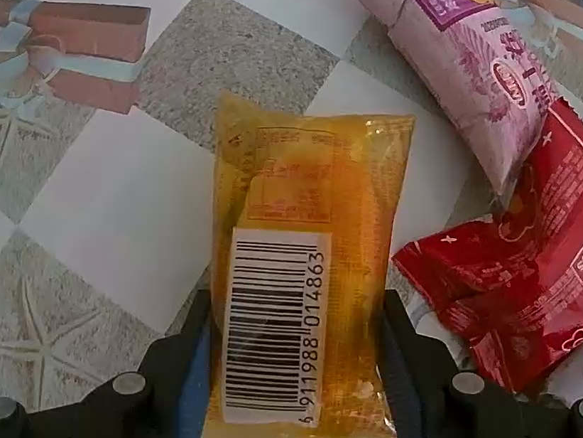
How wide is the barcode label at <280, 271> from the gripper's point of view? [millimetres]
Roughly 24 mm.

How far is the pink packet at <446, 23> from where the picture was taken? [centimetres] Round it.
14 cm, roughly.

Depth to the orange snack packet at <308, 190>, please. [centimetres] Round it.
About 11 cm from the camera.

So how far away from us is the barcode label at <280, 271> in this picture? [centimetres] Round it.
Estimated at 10 cm.

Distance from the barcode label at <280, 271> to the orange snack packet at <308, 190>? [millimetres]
My estimate is 21 mm.

